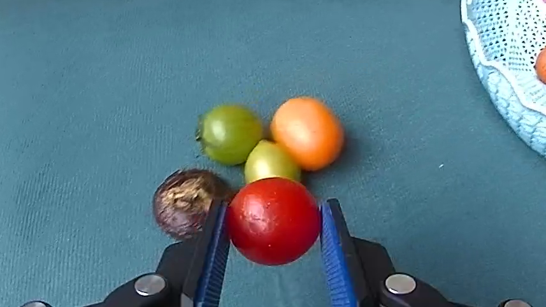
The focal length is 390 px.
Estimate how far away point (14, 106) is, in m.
0.24
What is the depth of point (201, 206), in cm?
17.8
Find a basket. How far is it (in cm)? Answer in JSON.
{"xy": [507, 28], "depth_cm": 30.6}
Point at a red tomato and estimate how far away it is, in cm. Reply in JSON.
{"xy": [274, 220], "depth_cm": 11.4}
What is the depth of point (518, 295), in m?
0.17
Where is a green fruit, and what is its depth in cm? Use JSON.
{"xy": [228, 131], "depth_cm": 20.5}
